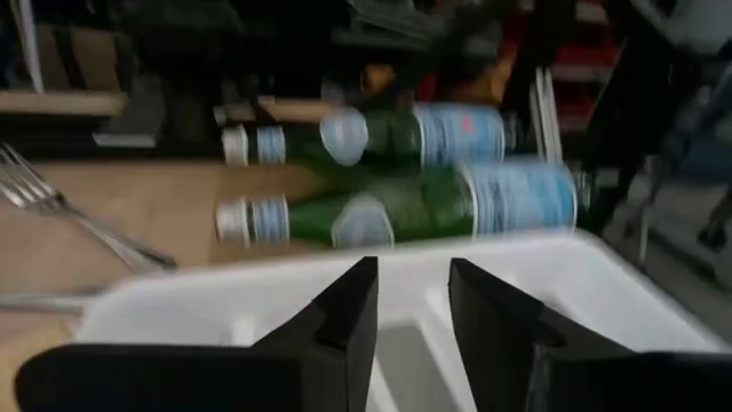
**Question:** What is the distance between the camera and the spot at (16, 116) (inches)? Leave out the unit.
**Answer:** 14.5

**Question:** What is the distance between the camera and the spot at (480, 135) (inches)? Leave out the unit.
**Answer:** 14.4

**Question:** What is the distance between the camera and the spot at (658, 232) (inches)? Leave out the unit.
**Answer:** 69.7

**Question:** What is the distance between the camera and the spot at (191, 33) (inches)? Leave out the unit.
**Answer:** 12.0

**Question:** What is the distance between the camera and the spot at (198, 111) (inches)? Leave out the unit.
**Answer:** 13.9

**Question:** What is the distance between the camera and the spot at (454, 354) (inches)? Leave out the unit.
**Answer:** 8.4

